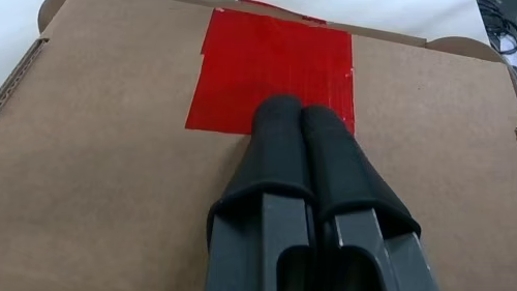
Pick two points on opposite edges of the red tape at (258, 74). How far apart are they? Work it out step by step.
Real size ≈ 4.6 cm
Opposite edges: (201, 68), (353, 85)
Size in the image = sqrt((353 - 201)^2 + (85 - 68)^2) = 153 px
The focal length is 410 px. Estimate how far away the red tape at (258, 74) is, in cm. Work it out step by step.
Depth = focal length * real size / size in the image = 410 * 4.6 / 153 = 12.3 cm
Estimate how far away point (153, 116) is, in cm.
10.7
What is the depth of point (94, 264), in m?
0.083
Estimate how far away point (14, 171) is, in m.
0.093
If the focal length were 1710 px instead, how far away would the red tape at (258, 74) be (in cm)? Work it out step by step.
Depth = focal length * real size / size in the image = 1710 * 4.6 / 153 = 51.4 cm
